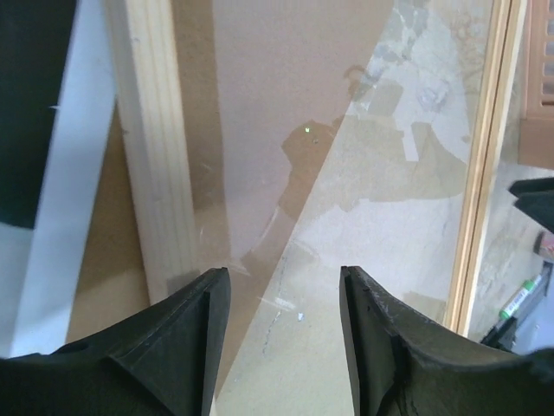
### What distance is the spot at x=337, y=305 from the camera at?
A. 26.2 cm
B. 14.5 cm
A

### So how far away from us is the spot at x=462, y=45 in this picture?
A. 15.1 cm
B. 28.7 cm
B

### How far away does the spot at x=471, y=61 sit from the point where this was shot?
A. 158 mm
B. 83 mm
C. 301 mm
C

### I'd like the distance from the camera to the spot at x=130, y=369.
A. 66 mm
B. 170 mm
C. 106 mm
A

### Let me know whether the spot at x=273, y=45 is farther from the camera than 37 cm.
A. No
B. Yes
A

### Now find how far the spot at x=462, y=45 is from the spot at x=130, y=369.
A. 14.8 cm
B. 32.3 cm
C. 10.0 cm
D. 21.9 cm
B

